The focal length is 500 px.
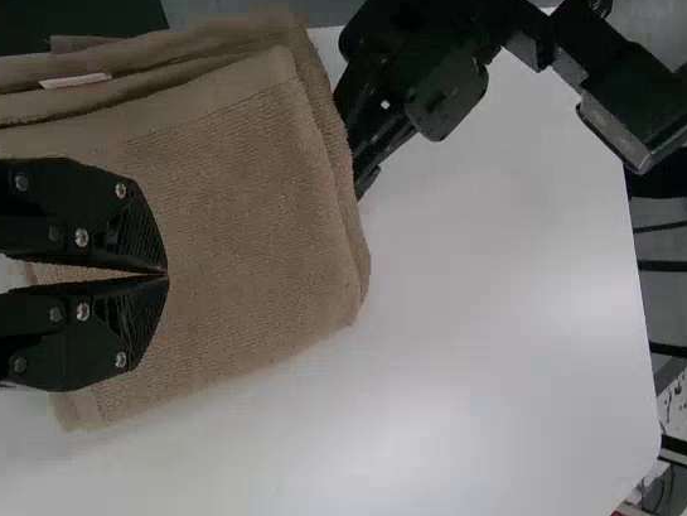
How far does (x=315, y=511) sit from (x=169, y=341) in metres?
0.185

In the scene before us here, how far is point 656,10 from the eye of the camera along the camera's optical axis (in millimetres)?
2338

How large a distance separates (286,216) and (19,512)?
0.226 meters

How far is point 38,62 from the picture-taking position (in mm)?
261

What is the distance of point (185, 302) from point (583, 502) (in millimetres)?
533

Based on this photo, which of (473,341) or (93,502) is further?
(473,341)

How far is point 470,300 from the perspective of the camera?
1.533 ft

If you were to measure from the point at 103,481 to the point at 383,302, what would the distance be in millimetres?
235

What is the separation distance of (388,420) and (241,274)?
193mm

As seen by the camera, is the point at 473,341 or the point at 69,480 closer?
the point at 69,480

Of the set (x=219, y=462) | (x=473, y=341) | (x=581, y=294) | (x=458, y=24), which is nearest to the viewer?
(x=458, y=24)

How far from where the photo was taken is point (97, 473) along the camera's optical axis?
0.289 meters

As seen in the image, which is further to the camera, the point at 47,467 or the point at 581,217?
the point at 581,217

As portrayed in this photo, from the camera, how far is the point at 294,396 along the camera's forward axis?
1.193 feet

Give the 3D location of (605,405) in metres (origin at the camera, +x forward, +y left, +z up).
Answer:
(0.600, -0.318, -0.180)

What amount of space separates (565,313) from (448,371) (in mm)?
185

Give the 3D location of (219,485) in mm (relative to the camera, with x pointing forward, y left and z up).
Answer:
(331, 84, -155)

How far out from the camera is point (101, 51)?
27.4 cm

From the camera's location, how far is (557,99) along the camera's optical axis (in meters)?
0.537

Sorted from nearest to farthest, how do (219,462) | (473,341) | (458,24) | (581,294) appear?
(458,24) → (219,462) → (473,341) → (581,294)

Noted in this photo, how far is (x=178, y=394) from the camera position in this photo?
0.302m

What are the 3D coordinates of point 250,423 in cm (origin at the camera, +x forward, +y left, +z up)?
(34.4, 6.6, -11.6)

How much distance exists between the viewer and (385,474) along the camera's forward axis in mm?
411
